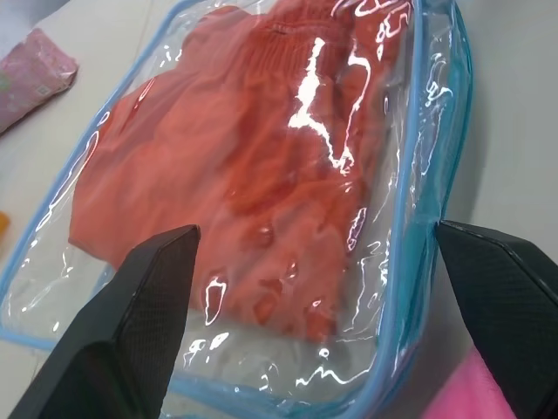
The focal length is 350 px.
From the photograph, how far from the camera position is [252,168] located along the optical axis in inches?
5.17

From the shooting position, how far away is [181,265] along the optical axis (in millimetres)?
85

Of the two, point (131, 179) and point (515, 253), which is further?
point (131, 179)

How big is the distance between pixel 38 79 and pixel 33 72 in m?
0.011

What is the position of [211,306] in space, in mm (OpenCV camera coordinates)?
(-25, 35, 125)

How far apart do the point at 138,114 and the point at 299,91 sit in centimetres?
9.2

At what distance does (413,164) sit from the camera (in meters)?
0.119

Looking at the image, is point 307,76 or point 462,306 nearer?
point 462,306

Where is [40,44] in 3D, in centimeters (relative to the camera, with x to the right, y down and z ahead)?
(-30.2, -21.0, 42.9)

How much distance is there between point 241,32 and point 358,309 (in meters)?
0.147

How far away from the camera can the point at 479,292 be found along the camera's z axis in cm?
7.9

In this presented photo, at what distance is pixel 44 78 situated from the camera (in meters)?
0.452

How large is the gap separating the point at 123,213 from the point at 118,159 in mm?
31

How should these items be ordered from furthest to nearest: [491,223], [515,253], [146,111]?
[146,111] → [491,223] → [515,253]

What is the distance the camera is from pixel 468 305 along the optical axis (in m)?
0.083

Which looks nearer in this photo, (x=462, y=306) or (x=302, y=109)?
(x=462, y=306)

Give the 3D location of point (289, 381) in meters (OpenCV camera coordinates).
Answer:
(0.003, 0.054, 0.109)

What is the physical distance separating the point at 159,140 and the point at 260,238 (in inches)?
3.06

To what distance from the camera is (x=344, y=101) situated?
131 millimetres

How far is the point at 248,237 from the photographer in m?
0.128

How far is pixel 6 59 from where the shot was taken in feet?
1.493

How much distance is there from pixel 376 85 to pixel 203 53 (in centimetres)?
10.5

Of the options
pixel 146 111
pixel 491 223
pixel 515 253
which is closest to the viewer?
pixel 515 253
